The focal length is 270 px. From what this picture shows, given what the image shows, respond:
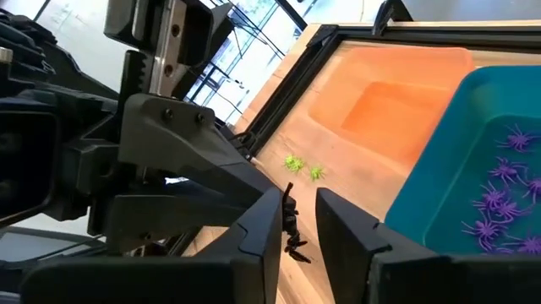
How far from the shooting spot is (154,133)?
11.8cm

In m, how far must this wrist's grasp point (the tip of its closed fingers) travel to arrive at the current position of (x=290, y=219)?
0.012

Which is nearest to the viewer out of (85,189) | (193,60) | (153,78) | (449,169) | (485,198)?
(85,189)

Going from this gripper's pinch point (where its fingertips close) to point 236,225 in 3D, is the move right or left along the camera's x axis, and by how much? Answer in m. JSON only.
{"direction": "left", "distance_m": 0.021}

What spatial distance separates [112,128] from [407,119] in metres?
0.346

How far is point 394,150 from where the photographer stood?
0.356 m

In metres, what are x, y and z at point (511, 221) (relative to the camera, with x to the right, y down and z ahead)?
(0.203, 0.060, 0.234)

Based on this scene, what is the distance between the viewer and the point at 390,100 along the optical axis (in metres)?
0.398

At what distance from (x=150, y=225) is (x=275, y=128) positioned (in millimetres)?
467

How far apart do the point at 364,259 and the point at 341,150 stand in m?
0.370

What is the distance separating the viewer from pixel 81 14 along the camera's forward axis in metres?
2.352

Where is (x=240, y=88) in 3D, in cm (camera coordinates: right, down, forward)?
(-38.9, -70.1, 302.3)

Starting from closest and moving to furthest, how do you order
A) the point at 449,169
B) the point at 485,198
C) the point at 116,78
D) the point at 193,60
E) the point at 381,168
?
the point at 193,60, the point at 485,198, the point at 449,169, the point at 381,168, the point at 116,78

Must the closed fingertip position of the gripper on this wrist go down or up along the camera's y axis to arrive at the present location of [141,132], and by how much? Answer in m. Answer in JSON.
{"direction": "up", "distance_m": 0.027}

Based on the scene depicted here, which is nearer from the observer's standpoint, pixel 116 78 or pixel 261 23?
pixel 116 78

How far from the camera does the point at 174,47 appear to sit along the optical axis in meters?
0.141

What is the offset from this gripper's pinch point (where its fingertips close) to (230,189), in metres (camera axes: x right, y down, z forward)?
(-0.030, -0.002, 0.011)

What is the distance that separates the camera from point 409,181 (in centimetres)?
26.0

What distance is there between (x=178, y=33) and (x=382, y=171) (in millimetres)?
297

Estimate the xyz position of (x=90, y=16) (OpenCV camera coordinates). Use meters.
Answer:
(-1.620, -1.185, 2.373)

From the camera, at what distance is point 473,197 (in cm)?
26.3

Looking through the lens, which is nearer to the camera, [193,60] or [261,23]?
[193,60]

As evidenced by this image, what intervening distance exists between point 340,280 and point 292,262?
1.073 ft

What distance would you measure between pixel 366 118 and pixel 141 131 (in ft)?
1.179

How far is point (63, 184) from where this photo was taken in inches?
4.83

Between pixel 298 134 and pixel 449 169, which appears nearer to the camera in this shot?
pixel 449 169

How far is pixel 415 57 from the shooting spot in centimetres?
34.1
